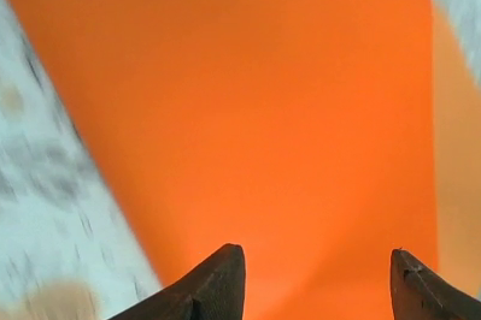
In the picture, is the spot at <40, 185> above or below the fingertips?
Above
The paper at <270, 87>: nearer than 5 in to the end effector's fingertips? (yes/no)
No
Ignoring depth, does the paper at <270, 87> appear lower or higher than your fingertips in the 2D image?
Higher
